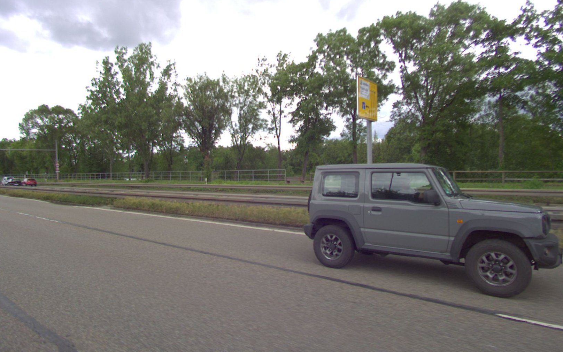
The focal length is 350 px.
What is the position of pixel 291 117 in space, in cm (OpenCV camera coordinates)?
(97, -562, 3464)

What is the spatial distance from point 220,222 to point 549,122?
23.0 meters

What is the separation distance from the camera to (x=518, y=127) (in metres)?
32.0

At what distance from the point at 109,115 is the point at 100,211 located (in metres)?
25.4

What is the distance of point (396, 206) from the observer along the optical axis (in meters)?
5.27

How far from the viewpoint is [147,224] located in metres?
11.4

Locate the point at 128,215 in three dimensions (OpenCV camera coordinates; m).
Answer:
(-6.60, 1.64, 14.50)

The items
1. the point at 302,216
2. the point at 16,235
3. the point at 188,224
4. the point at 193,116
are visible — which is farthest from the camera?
the point at 193,116

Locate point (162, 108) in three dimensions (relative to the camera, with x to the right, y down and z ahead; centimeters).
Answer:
(-1342, -743, 3827)

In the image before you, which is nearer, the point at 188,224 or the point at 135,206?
the point at 188,224

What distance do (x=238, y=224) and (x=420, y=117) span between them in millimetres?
23248

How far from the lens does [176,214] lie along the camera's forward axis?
1354 cm

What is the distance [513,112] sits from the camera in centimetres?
3084

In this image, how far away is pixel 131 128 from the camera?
139 feet

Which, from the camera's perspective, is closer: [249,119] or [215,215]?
[215,215]

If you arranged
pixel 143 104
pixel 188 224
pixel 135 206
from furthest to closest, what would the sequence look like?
1. pixel 143 104
2. pixel 135 206
3. pixel 188 224

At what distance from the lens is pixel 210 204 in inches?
514

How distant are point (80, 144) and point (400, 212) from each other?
78.5 metres

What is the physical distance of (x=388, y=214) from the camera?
5308 mm

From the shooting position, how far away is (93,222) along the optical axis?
38.5ft

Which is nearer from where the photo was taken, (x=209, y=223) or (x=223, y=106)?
(x=209, y=223)

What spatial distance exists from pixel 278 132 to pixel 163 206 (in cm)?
2375

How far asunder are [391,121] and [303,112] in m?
7.87
